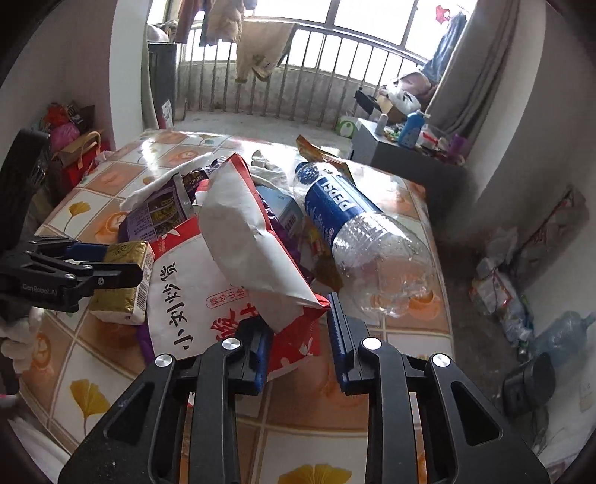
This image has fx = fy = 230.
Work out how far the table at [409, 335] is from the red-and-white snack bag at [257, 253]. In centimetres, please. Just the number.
18.6

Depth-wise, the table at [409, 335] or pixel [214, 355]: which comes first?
pixel [214, 355]

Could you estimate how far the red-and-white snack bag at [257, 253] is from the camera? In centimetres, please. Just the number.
9.5

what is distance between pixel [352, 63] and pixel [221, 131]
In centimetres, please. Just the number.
133.8

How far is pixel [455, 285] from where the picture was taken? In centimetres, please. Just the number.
90.8

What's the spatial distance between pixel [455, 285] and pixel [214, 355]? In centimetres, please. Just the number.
112.9

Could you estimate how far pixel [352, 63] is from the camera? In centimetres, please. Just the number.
157.5

